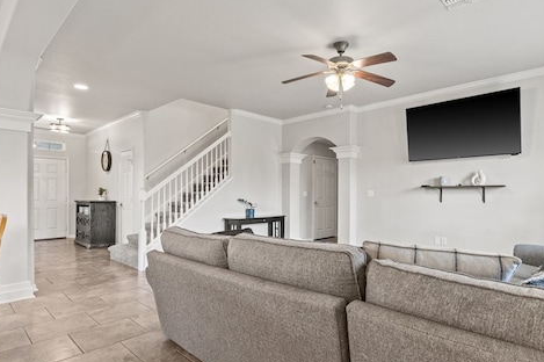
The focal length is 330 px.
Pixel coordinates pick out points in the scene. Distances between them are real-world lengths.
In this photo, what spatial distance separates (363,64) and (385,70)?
1.15m

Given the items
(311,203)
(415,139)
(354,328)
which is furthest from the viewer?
(311,203)

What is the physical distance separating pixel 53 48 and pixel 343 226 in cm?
475

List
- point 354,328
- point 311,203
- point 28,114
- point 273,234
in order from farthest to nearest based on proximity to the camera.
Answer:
point 311,203 > point 273,234 > point 28,114 > point 354,328

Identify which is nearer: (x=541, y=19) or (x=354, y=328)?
(x=354, y=328)

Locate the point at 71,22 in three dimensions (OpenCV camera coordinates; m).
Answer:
(-1.83, -1.45, 3.24)

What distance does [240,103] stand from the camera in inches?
229

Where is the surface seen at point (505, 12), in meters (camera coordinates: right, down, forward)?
(2.05, -1.47, 2.77)

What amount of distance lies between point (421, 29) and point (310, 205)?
5.04m

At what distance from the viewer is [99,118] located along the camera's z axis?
710cm

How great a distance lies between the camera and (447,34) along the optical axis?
318cm

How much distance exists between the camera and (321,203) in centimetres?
797

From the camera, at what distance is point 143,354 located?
2.23 meters

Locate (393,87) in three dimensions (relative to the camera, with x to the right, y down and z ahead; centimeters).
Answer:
(181, -137, 474)

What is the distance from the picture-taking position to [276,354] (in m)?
1.44

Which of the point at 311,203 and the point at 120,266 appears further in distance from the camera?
the point at 311,203

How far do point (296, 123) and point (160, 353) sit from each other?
17.0 feet

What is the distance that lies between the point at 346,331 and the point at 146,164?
571 cm

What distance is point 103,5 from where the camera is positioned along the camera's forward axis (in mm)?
2912

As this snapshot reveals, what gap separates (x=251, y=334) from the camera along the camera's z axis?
156 cm

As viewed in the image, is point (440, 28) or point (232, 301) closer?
point (232, 301)

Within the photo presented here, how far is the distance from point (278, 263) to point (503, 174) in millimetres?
4127

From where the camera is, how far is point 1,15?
308 cm
